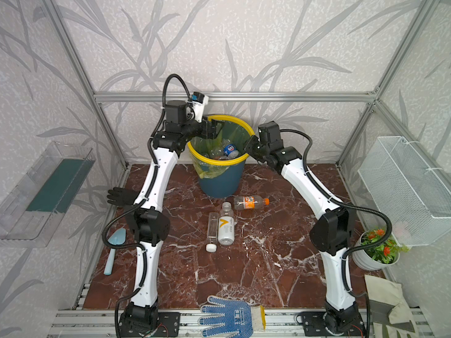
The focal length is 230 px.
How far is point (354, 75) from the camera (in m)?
0.931
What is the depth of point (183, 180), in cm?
117.4
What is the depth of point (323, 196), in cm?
58.3
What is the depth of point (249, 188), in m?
1.136
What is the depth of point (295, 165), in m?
0.648
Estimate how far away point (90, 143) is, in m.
0.988
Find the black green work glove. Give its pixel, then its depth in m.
(120, 197), 1.082 m
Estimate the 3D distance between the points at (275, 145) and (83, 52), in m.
0.789
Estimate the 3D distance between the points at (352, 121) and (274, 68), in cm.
48.6
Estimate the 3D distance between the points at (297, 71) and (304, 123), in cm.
27.0
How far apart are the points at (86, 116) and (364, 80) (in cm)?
117.4
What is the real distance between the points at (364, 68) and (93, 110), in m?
1.146
